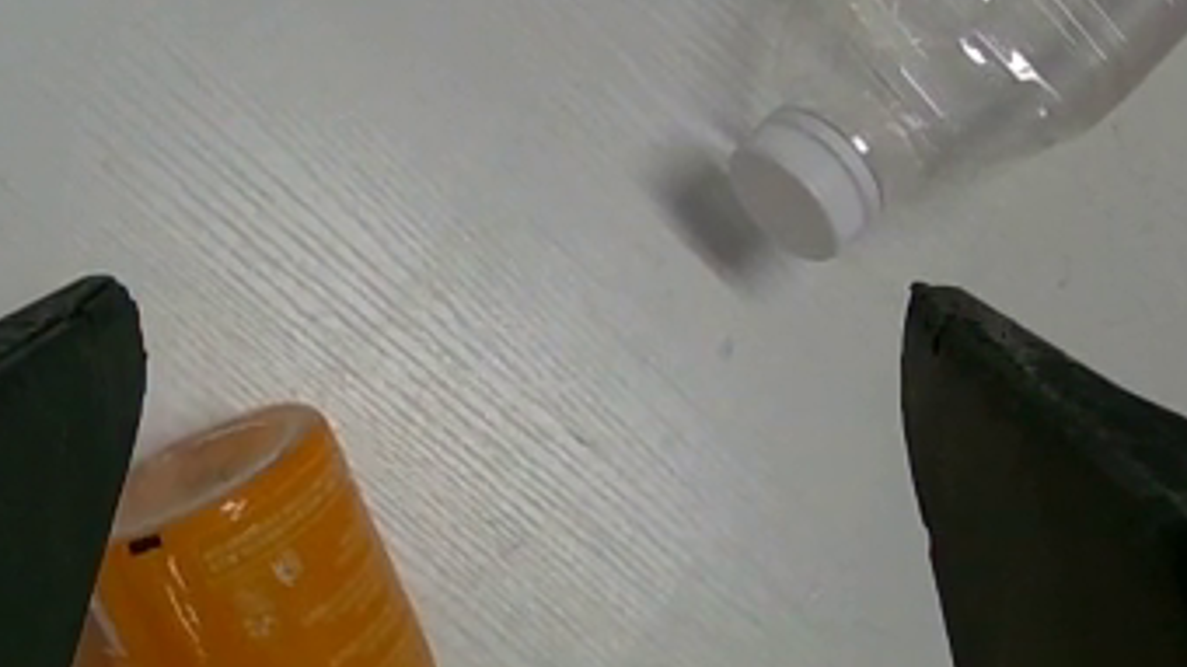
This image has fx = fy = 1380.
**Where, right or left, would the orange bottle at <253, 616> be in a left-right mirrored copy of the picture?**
Right

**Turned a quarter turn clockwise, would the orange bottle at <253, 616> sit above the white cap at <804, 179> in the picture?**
Yes

